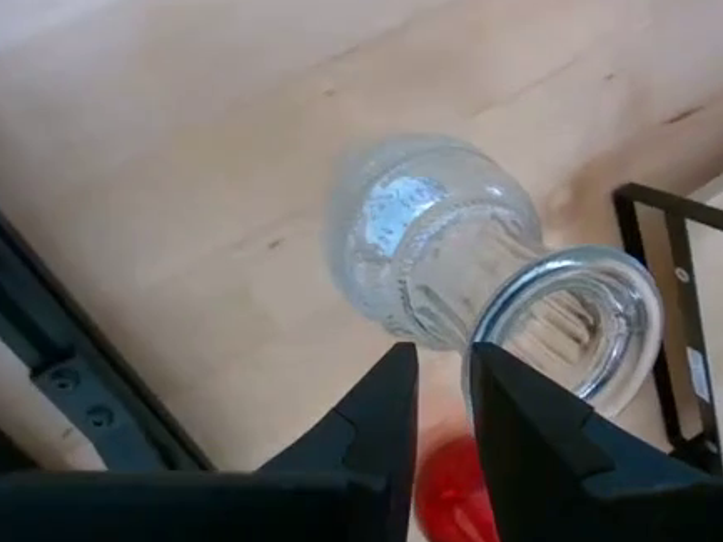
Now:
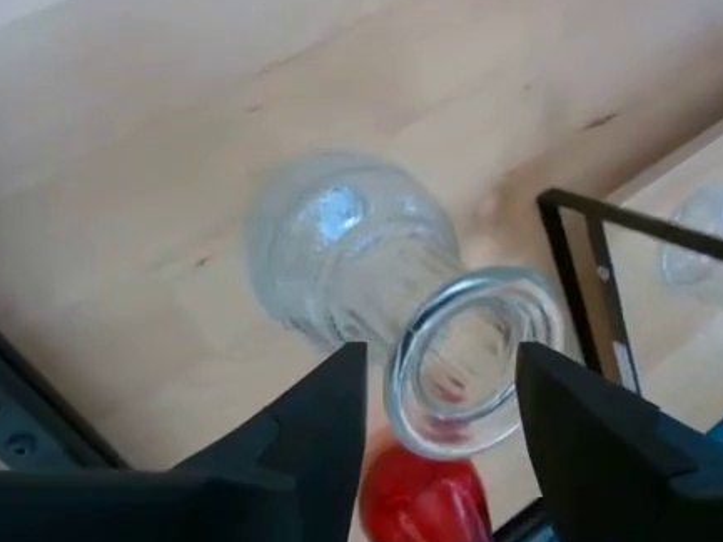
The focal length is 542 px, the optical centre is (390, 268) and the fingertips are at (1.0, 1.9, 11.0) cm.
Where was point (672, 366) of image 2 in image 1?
out of view
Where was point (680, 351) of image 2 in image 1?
out of view
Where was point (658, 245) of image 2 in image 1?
out of view
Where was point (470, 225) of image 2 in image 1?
[544, 216]
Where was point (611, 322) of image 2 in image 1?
[687, 327]
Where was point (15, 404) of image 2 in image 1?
[95, 377]
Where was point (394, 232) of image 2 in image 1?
[474, 213]
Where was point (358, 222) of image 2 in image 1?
[435, 203]
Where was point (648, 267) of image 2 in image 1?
out of view
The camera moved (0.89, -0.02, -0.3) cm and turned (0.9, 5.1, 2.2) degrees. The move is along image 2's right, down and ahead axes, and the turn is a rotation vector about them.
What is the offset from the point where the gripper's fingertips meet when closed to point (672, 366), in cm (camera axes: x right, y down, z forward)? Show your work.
Same point in image 1: out of view, so can't triangulate
Depth by eye ≈ 31.7 cm
Right of the camera = (x - centre x) × depth / focal length = (672 - 390) × 31.7 / 542 = 16.5 cm
Down from the camera = (y - centre y) × depth / focal length = (366 - 268) × 31.7 / 542 = 5.7 cm
From the fingertips = (right, down, depth) - fingertips = (16.5, 5.7, 31.7) - (1.0, 1.9, 11.0) = (15.5, 3.8, 20.7) cm
If I closed now, would that point be between the fingertips? no
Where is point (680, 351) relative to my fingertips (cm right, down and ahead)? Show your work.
Same point in image 1: out of view, so can't triangulate
Depth by eye ≈ 31.5 cm
Right of the camera = (x - centre x) × depth / focal length = (680 - 390) × 31.5 / 542 = 16.9 cm
Down from the camera = (y - centre y) × depth / focal length = (351 - 268) × 31.5 / 542 = 4.8 cm
From the fingertips = (right, down, depth) - fingertips = (16.9, 4.8, 31.5) - (1.0, 1.9, 11.0) = (15.9, 2.9, 20.5) cm
If I closed now, would that point be between the fingertips? no
